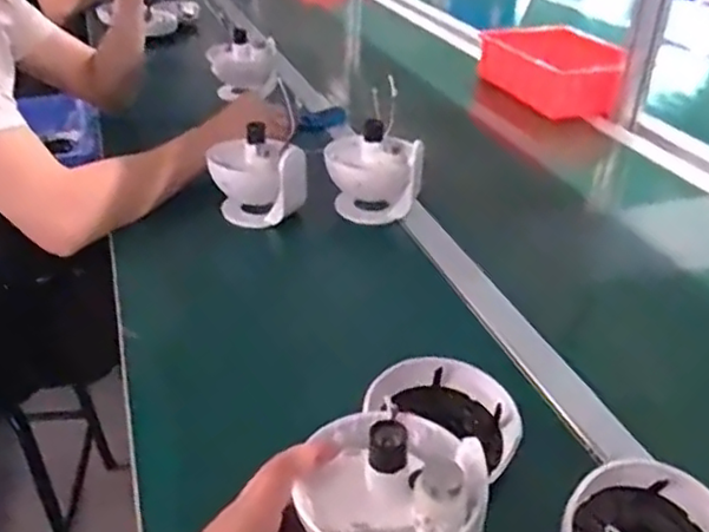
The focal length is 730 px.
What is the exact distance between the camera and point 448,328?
910 mm

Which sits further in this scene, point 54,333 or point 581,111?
point 581,111

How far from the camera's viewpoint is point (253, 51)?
1271 mm

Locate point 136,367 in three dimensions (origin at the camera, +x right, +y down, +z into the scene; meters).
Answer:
(-0.290, 0.135, 0.960)

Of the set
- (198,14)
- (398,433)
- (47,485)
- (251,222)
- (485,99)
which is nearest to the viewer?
(398,433)

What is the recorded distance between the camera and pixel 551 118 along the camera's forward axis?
1.301 meters

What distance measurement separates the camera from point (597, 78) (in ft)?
4.059

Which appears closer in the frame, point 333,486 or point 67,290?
point 333,486

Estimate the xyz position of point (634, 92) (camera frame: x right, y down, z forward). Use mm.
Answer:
(460, -286, 1212)

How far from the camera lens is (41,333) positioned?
106.1 cm

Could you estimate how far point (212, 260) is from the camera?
0.925m

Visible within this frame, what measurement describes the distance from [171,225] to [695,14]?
150.5 centimetres

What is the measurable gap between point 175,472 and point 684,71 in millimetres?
1577

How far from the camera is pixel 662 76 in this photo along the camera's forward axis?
1888 millimetres

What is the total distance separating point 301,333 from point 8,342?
44.6 cm

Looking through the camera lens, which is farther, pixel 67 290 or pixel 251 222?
pixel 67 290

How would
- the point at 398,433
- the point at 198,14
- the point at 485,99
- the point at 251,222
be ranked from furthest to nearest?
the point at 198,14
the point at 485,99
the point at 251,222
the point at 398,433

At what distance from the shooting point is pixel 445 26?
2.784m

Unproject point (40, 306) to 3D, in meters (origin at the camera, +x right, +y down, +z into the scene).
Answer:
(-0.449, 0.057, 1.028)

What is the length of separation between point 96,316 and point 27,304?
106 mm

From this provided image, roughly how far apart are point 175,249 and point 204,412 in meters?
0.227

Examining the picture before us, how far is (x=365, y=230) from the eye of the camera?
0.903 meters

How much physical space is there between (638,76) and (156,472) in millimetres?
966
